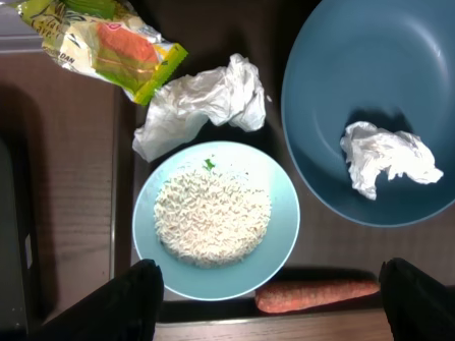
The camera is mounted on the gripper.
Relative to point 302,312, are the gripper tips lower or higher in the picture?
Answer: Higher
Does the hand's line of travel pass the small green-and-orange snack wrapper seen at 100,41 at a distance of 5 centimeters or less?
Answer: No
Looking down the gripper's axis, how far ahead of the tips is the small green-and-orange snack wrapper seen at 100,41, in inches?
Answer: Approx. 5.7 inches
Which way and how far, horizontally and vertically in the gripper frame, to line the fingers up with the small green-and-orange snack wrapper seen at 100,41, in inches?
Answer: 4.1 inches left, 1.9 inches up
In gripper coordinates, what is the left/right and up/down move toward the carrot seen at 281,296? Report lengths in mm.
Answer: 11 millimeters right, 160 millimeters down
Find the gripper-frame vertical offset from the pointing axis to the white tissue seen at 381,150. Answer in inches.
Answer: 1.7 inches down
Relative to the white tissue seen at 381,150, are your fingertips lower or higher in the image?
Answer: Lower
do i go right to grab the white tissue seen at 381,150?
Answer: Yes
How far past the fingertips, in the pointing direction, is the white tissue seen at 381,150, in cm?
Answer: Approx. 18.1 centimeters
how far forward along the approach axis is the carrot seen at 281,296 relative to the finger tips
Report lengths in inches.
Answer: Approx. 5.3 inches
